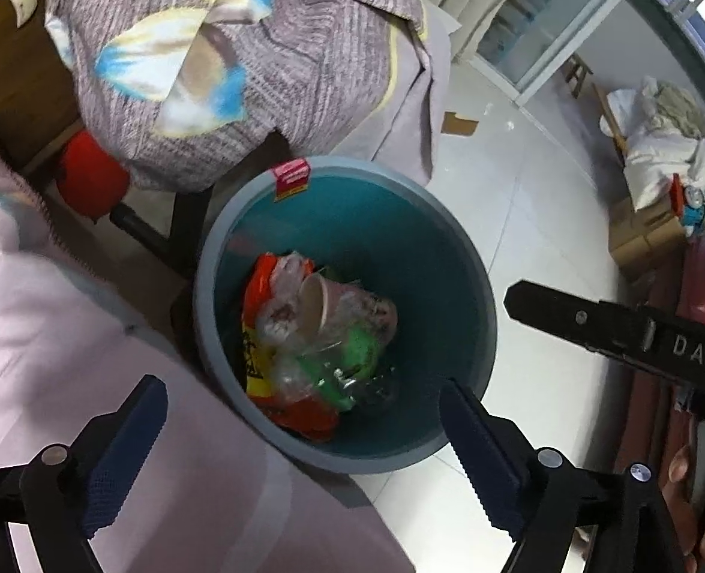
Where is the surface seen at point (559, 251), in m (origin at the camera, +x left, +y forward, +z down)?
(-0.704, 1.103, -0.115)

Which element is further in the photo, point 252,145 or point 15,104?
point 15,104

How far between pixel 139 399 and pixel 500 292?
3.067 feet

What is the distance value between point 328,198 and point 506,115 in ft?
4.321

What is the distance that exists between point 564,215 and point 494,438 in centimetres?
138.0

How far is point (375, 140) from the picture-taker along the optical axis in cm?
38.9

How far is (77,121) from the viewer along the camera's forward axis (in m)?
0.460

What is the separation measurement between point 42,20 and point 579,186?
5.812ft

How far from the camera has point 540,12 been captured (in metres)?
1.022

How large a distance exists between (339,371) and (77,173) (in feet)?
1.790

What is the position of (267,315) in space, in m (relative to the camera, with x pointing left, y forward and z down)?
(0.075, 0.322, 0.026)

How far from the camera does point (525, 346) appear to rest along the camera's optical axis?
2.938 ft

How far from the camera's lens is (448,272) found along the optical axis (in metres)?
0.326

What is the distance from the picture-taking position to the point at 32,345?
98 mm

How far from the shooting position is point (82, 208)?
1.736 feet

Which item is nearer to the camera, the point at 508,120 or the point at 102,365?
the point at 102,365

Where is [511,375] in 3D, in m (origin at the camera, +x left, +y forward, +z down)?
(-0.402, 0.845, 0.219)

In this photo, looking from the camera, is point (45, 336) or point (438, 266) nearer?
point (45, 336)

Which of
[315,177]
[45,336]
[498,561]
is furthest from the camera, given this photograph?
[498,561]

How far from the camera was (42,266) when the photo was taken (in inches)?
4.61

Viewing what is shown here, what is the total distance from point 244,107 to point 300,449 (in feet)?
0.726

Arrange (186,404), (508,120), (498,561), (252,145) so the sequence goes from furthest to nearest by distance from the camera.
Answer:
(508,120) → (498,561) → (252,145) → (186,404)

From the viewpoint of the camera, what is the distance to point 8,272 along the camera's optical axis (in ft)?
0.325
